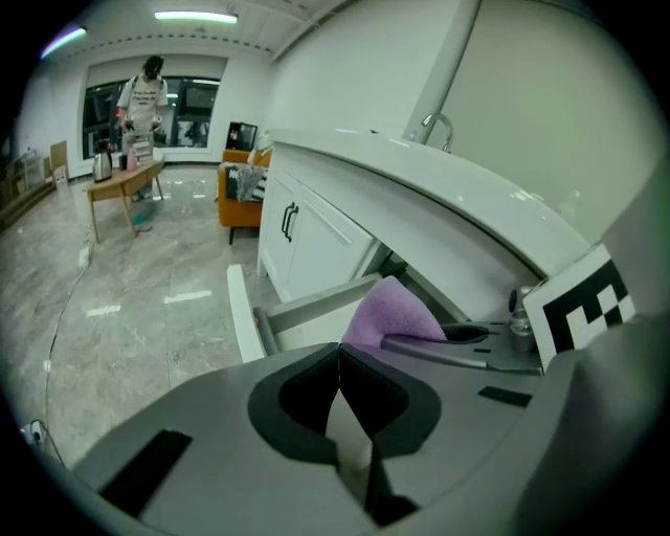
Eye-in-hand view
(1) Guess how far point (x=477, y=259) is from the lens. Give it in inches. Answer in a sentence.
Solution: From where the picture was taken, point (x=477, y=259) is about 5.6 in away.
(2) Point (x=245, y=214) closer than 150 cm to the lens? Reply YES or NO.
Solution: YES.
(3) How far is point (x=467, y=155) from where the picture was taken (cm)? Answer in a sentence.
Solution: The z-distance from the camera to point (x=467, y=155) is 51.4 cm.
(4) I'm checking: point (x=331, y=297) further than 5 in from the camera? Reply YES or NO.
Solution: YES.
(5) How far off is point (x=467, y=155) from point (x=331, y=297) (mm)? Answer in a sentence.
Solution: A string stretched from point (x=331, y=297) to point (x=467, y=155) would measure 862 mm.
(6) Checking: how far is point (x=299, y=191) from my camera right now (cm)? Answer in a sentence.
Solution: Relative to the camera, point (x=299, y=191) sits at a depth of 41.4 cm.
